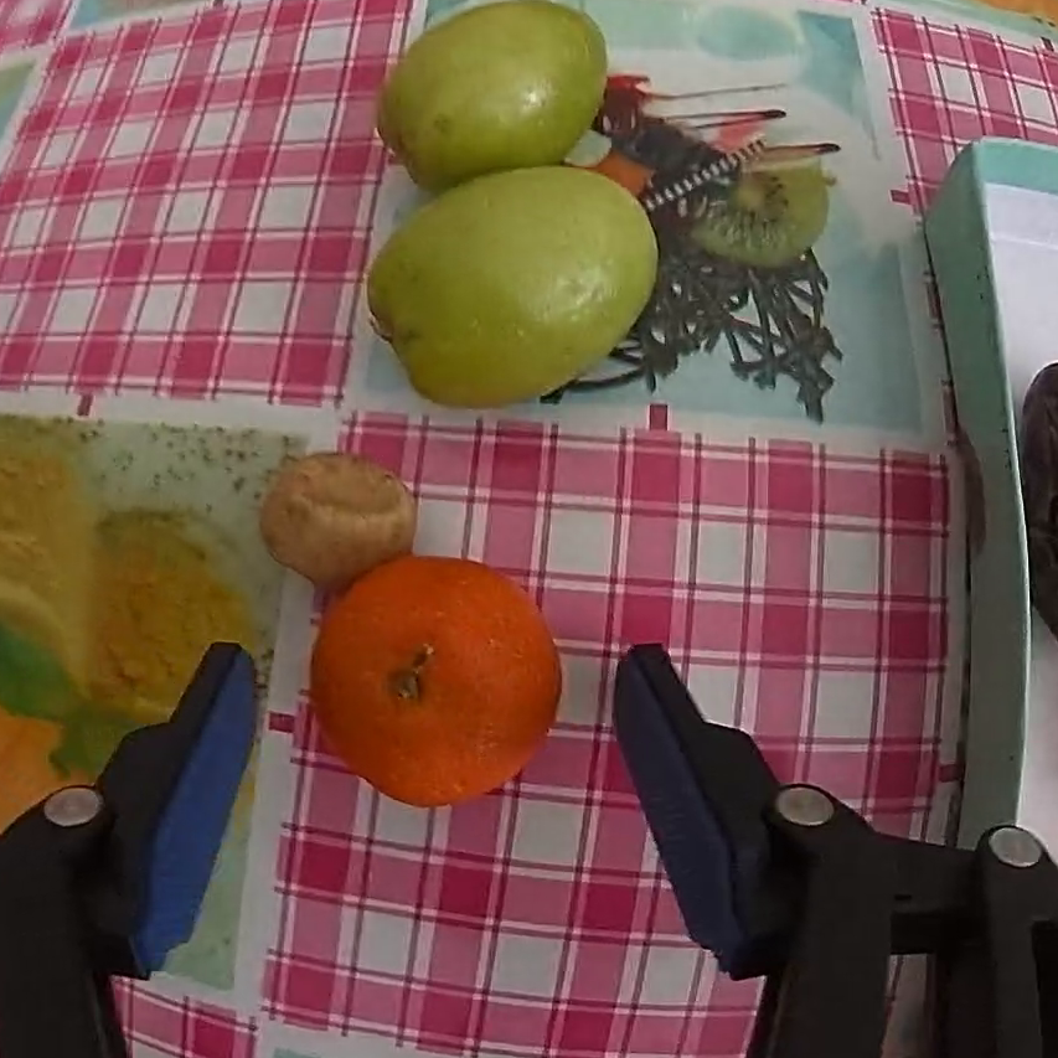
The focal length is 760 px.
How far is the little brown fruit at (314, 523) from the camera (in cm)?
12.8
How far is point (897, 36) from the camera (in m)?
0.15
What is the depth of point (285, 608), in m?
0.14
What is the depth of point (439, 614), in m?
0.10
